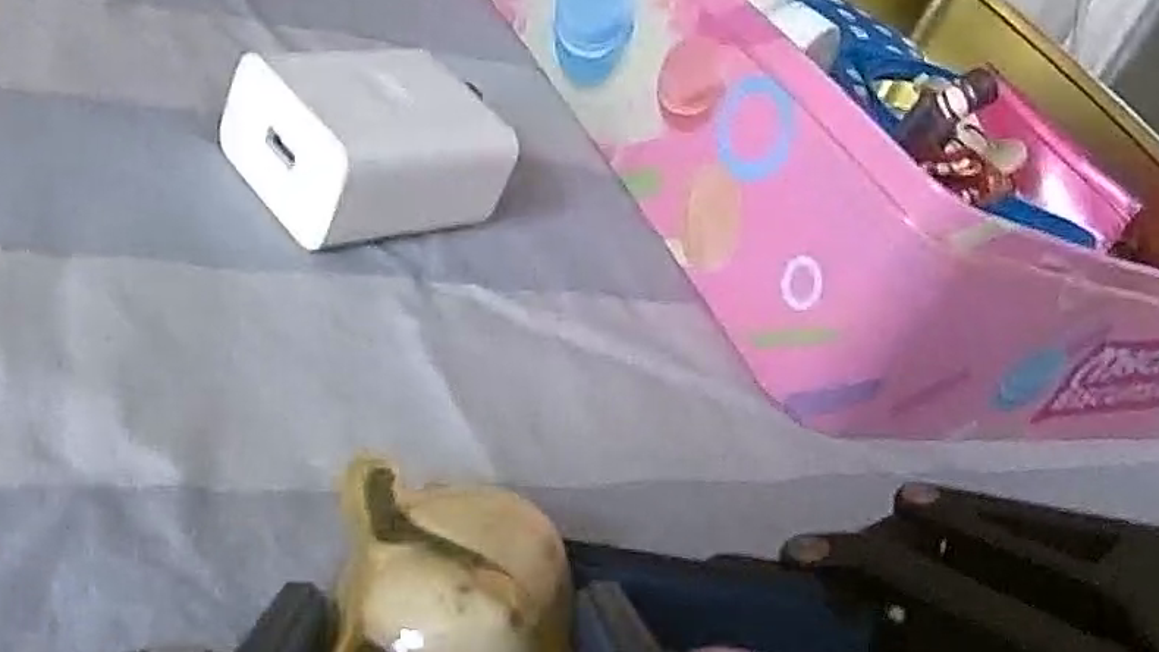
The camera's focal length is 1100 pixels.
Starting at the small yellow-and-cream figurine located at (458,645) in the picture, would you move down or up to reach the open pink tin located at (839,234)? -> Up
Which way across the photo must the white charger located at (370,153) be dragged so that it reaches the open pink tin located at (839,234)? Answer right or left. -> Right
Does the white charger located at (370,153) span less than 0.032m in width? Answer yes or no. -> No
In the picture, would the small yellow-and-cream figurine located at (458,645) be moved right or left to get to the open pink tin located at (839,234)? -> Right
